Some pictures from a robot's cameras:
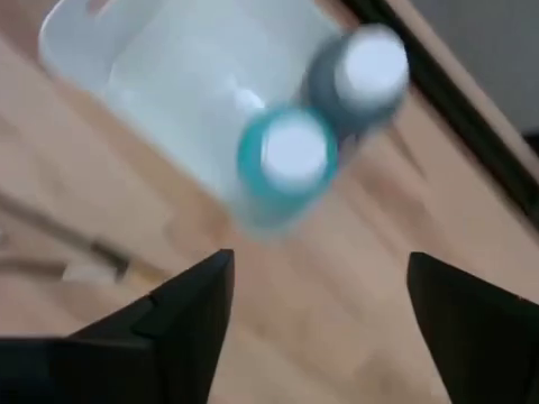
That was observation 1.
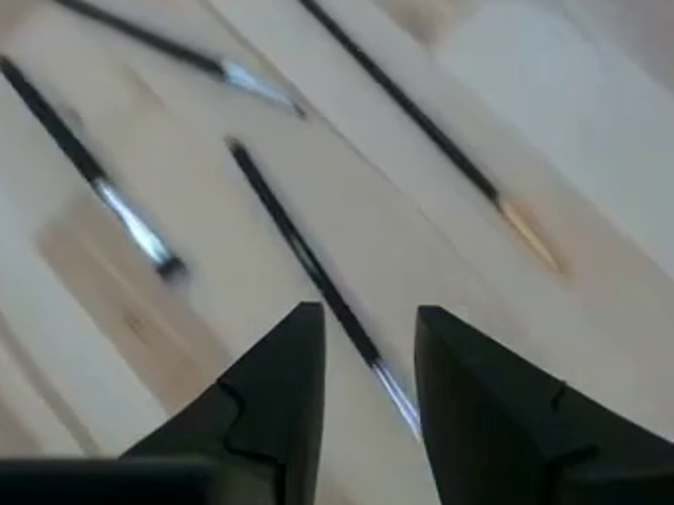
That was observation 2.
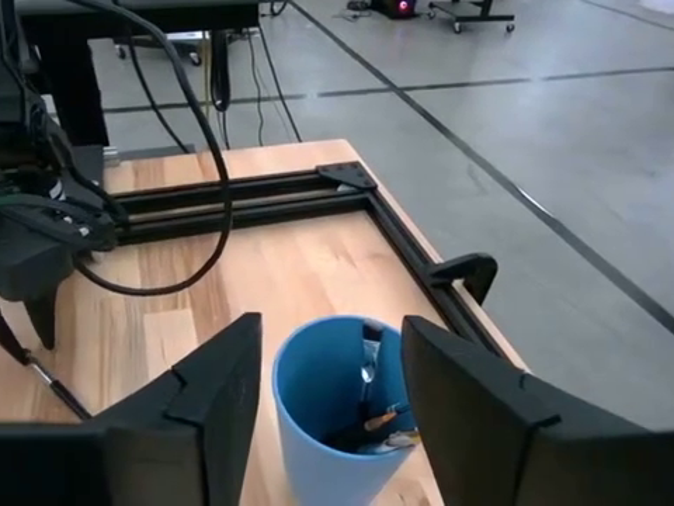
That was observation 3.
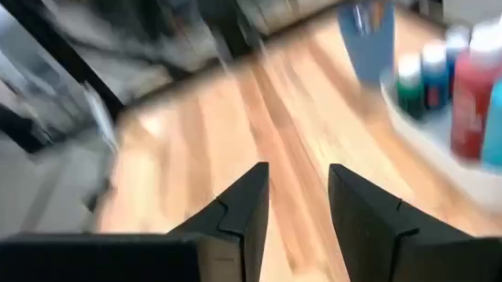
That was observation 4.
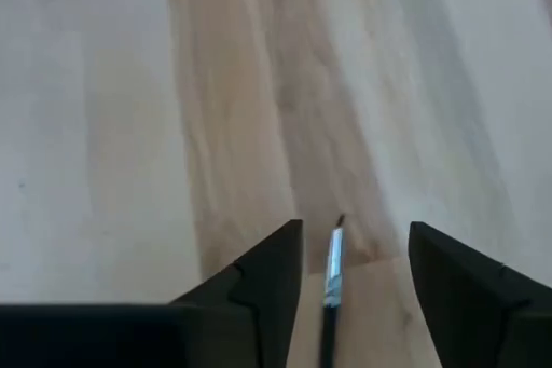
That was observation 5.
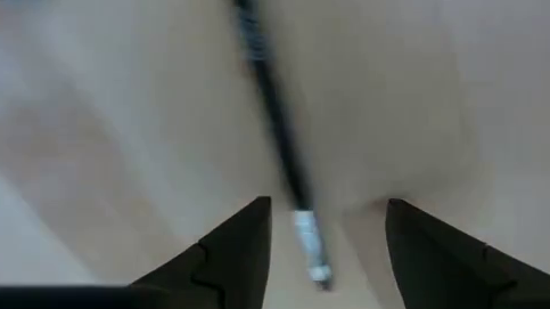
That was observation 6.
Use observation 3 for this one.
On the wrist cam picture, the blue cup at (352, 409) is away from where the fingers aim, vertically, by 5.4 inches down.
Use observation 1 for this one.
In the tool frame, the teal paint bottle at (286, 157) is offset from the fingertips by 0.4 inches left, 0.8 inches up and 2.1 inches forward.
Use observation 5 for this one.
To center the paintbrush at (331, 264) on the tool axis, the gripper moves 0.3 inches left and 1.1 inches down.
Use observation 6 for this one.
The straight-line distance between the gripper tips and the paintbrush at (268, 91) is 1.6 inches.
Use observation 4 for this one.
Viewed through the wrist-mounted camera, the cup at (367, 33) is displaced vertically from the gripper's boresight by 1.1 inches up.
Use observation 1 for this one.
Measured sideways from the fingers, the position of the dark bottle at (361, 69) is 0.8 inches right.
